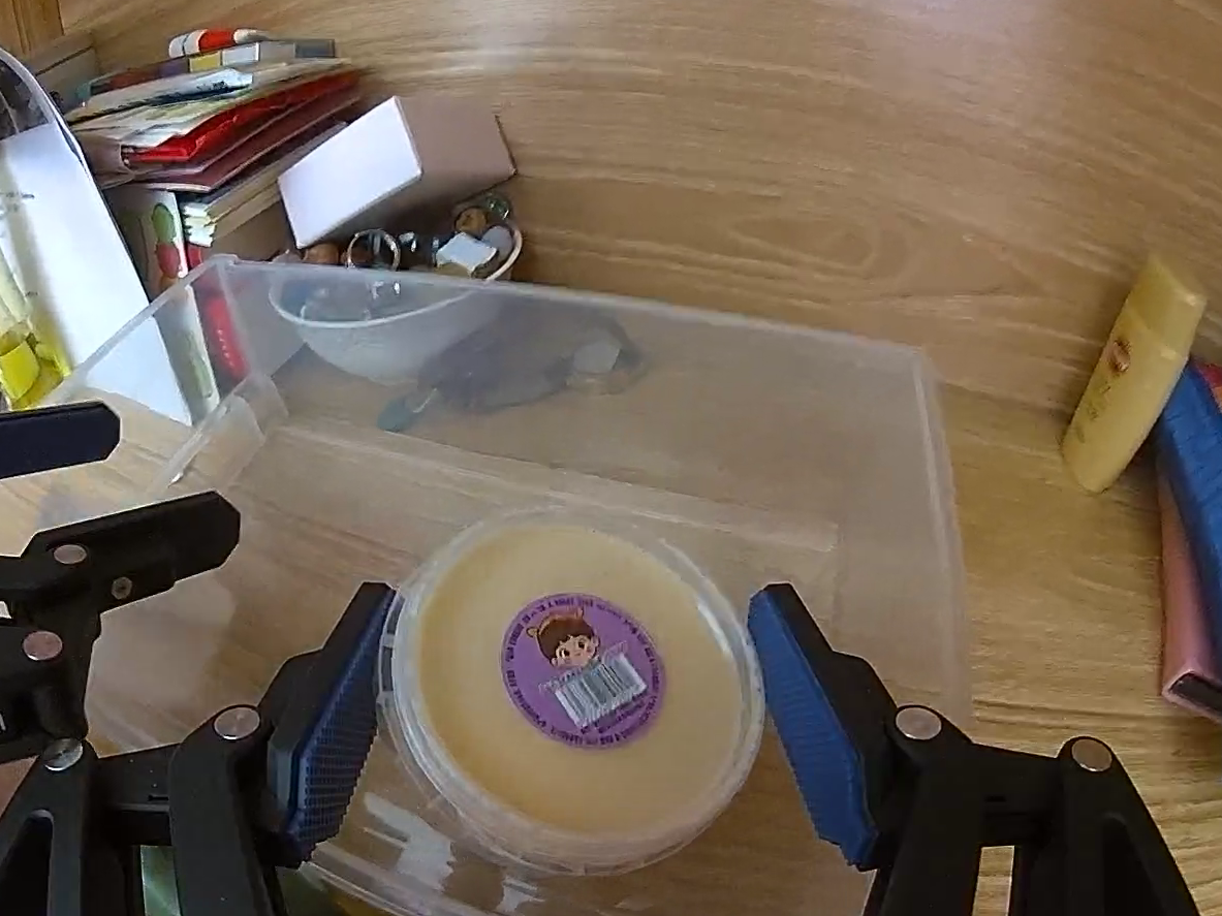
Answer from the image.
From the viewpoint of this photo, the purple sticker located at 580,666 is 10.7 cm away.
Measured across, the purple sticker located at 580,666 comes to 2.8 cm.
